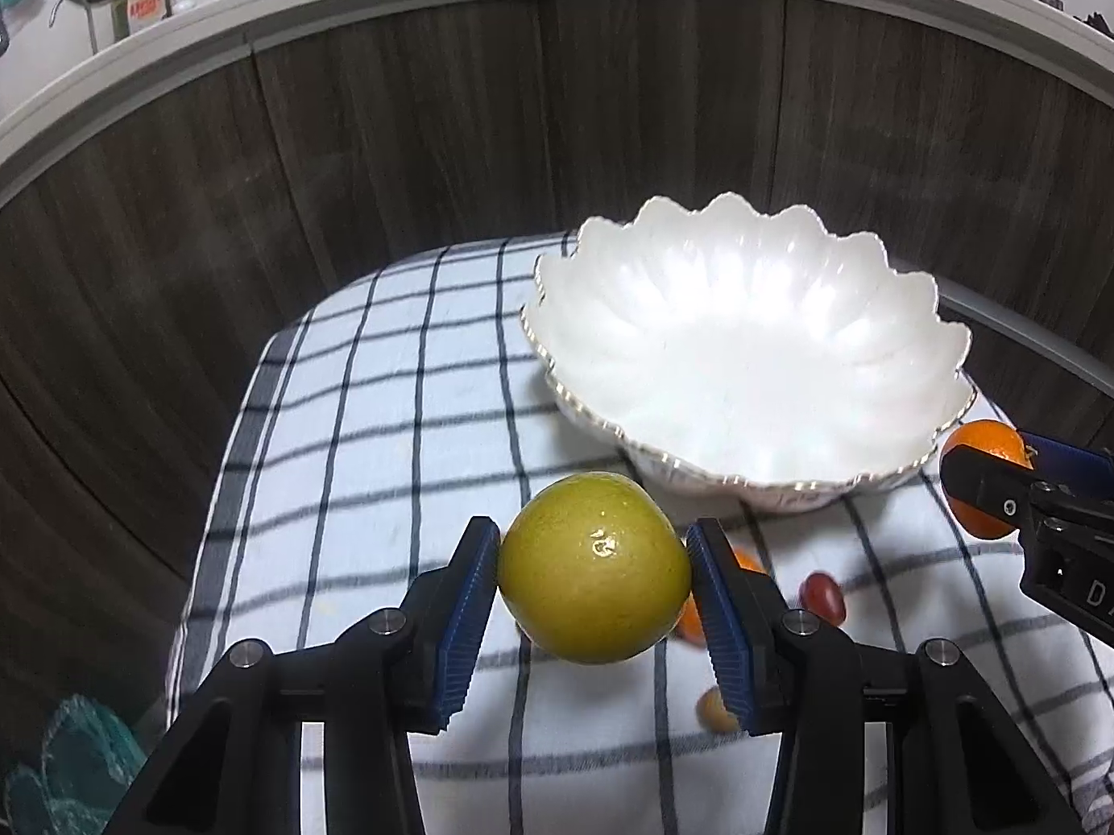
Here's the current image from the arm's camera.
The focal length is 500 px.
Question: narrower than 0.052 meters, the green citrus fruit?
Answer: yes

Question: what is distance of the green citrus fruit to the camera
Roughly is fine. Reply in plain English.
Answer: The green citrus fruit has a depth from the camera of 0.10 meters.

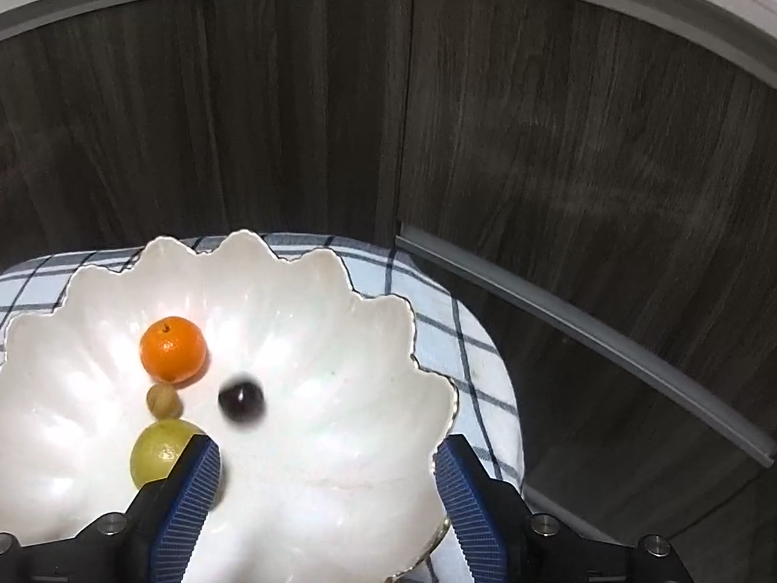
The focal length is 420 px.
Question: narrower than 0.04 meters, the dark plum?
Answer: yes

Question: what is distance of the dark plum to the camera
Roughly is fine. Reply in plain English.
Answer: The dark plum has a depth from the camera of 0.26 meters.

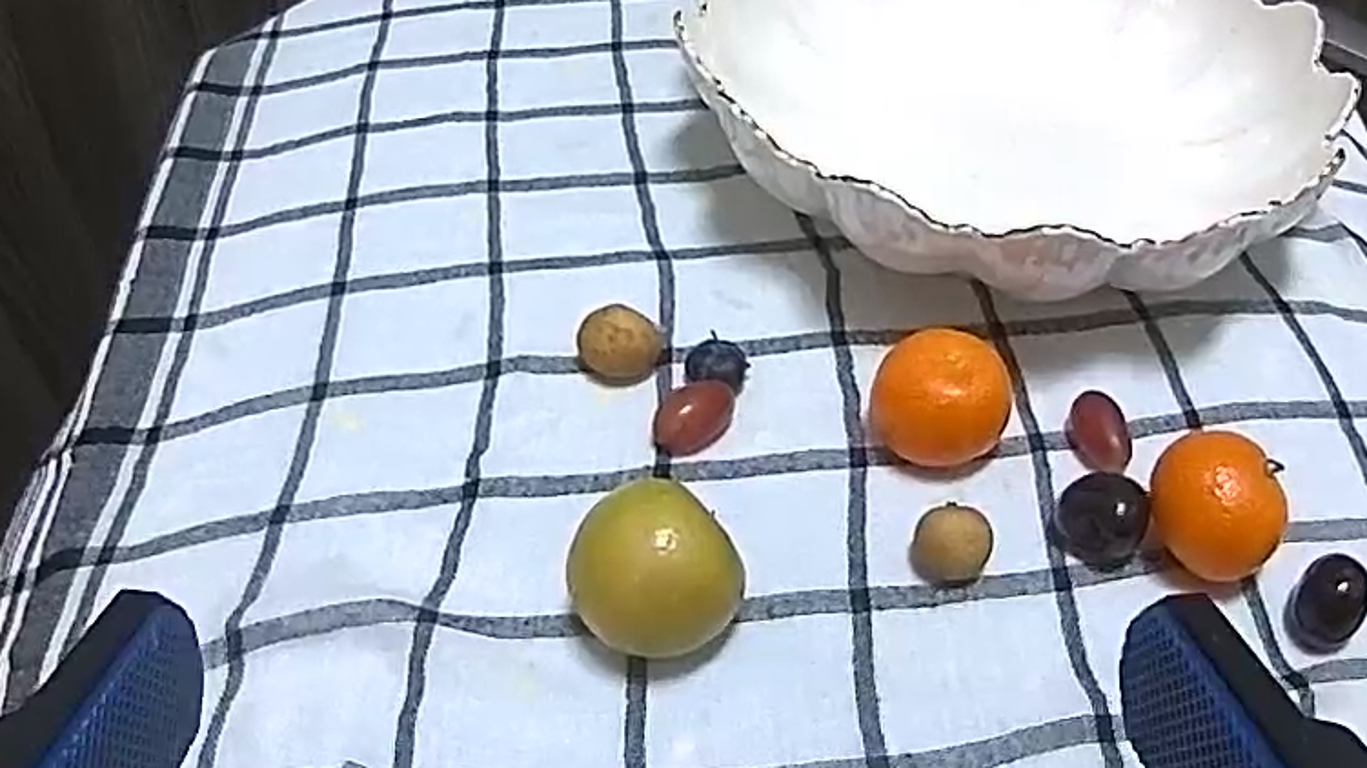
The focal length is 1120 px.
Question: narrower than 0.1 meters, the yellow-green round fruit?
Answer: yes

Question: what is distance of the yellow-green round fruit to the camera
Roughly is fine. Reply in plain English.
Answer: The yellow-green round fruit has a depth from the camera of 0.27 meters.

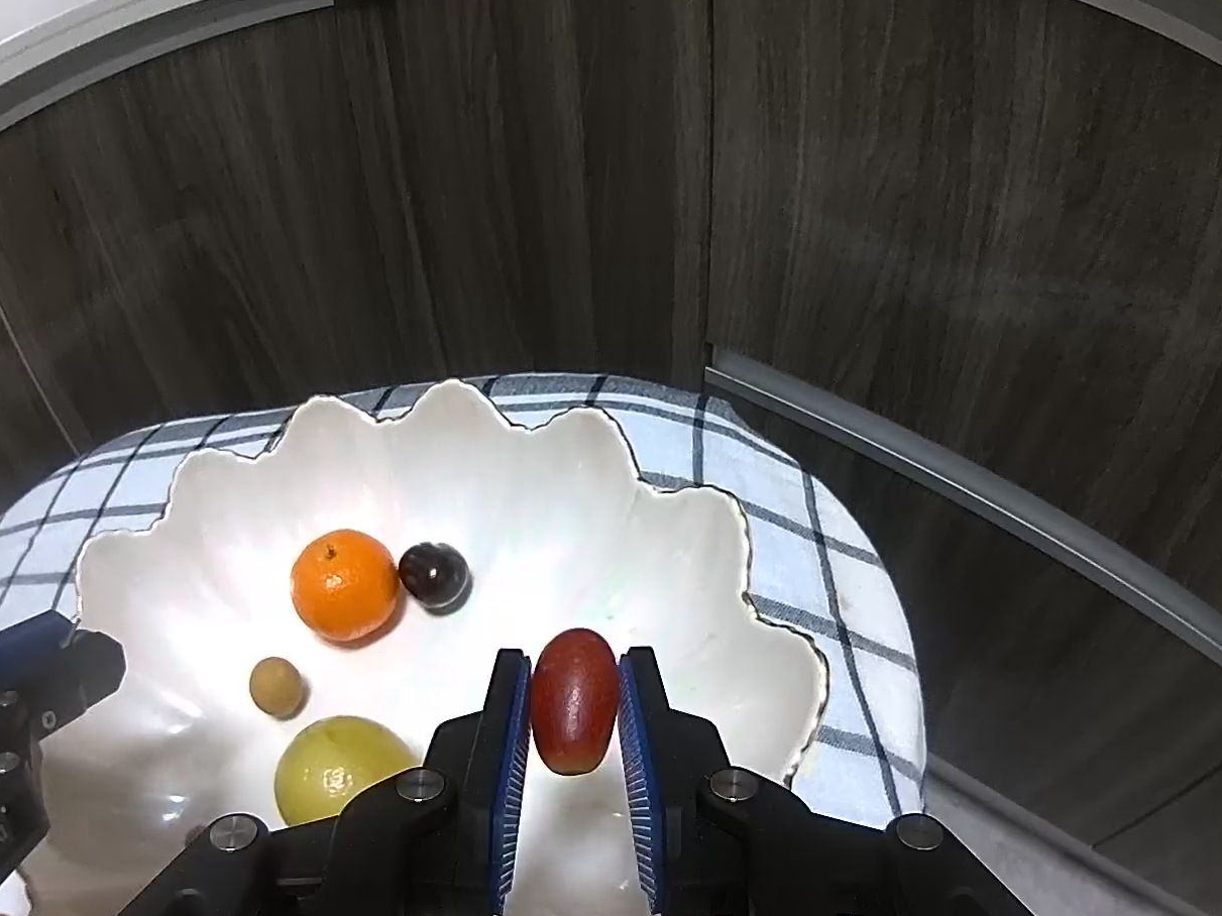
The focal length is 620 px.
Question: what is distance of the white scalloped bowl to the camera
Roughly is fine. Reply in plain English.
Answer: The white scalloped bowl has a depth from the camera of 0.21 meters.

